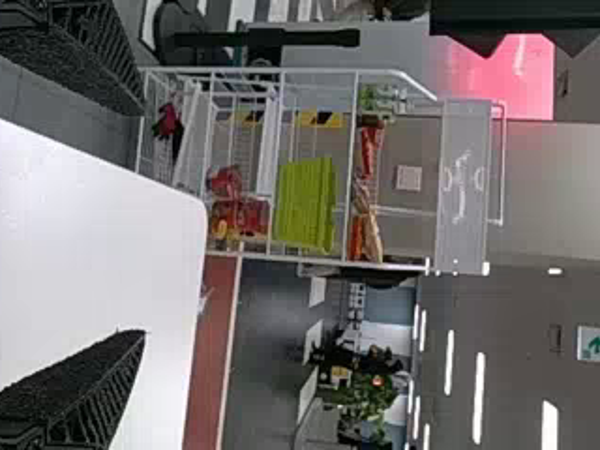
What's the distance to pixel (158, 362) from the camera position? Measure in cm. Just the number. 46
From the camera, how far is the leafy plant at (366, 394)? Measure in cm. Just the number. 880
Could you check if pixel (357, 192) is closer to the camera than 99 centimeters? No
Give me the range from the camera to pixel (192, 284). Measure in cm. Just the number. 52
